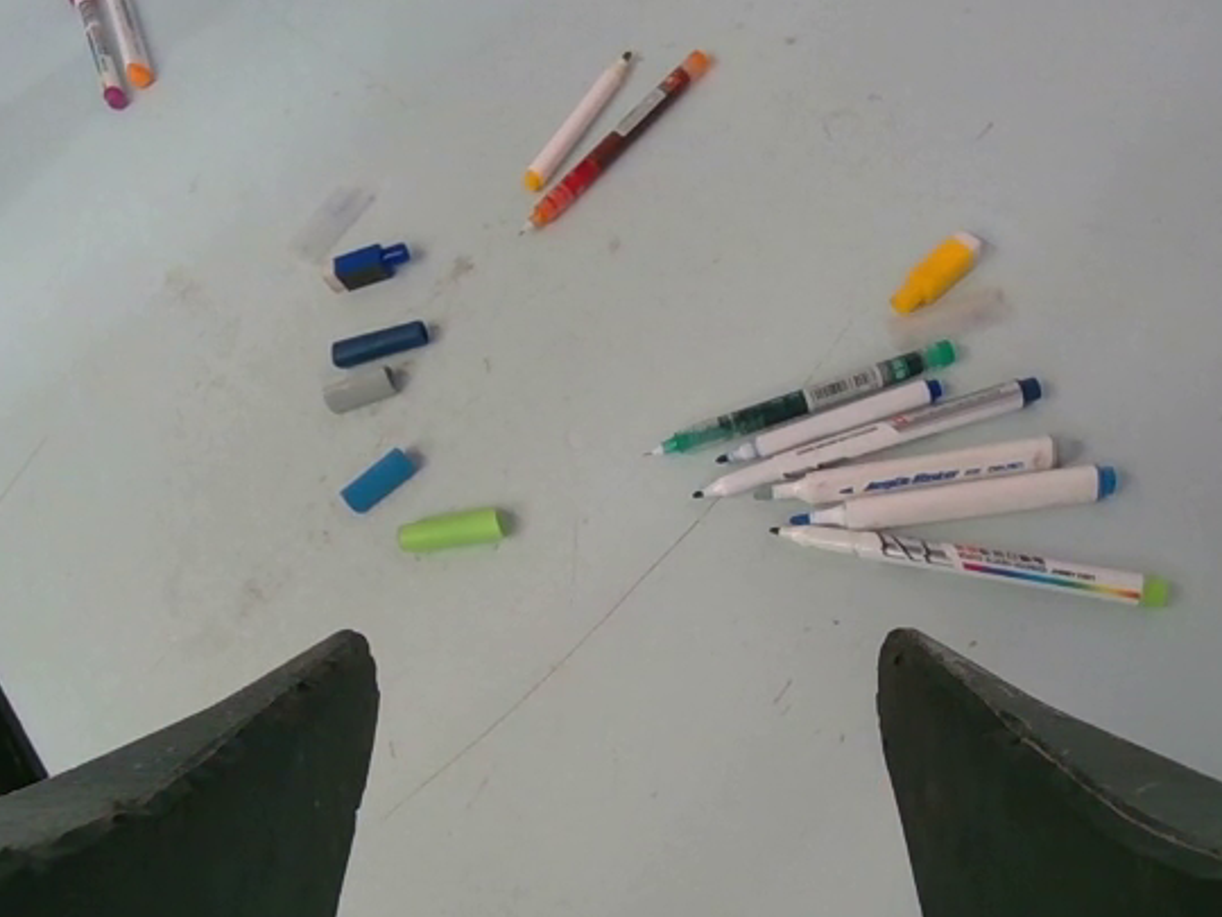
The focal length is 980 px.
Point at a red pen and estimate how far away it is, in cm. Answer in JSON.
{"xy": [650, 109], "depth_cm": 44.5}
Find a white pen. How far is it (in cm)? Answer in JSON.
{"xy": [1017, 456], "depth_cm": 34.4}
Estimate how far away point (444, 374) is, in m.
0.421
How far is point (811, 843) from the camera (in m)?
0.319
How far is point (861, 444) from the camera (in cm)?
36.0
